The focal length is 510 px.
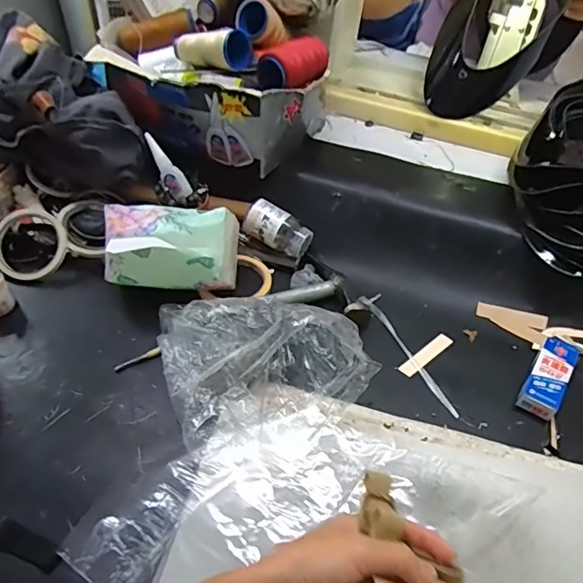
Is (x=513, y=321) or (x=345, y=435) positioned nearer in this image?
(x=345, y=435)

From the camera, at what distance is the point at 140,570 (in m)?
0.378

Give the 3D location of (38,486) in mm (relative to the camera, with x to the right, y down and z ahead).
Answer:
(-239, 186, 470)

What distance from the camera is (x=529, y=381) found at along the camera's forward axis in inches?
22.02

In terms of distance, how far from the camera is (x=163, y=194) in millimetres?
671

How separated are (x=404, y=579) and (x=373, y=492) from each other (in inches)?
2.27

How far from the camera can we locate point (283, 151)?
736 mm

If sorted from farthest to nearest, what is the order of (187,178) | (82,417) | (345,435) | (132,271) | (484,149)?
(484,149)
(187,178)
(132,271)
(82,417)
(345,435)

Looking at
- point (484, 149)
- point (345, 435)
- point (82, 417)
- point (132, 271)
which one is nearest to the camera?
point (345, 435)

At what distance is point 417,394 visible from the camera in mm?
570

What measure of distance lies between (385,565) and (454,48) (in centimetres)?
75.0

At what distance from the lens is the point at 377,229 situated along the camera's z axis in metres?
0.701

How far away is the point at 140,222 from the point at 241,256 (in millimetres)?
140

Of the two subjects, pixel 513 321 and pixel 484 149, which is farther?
pixel 484 149

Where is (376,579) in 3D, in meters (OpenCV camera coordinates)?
(0.052, 0.177, 0.293)

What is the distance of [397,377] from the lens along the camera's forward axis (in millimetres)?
586

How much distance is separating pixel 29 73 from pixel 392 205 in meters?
0.481

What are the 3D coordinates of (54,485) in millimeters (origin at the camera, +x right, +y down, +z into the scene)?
(-224, 185, 471)

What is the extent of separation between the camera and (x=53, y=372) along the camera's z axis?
1.864ft

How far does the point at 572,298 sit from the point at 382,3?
742 mm

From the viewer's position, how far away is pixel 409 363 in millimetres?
598

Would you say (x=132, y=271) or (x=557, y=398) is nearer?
(x=557, y=398)

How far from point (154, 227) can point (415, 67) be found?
2.220ft
